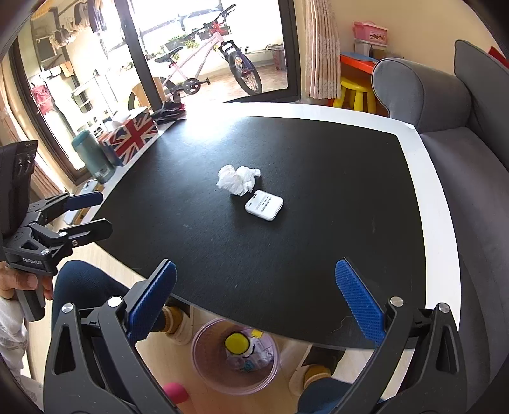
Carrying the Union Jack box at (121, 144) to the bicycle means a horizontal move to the right in the frame.
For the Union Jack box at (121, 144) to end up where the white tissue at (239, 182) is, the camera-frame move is 0.338 meters right, 0.131 meters down and 0.123 meters back.
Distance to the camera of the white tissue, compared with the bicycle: closer.
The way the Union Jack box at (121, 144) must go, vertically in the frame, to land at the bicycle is up.
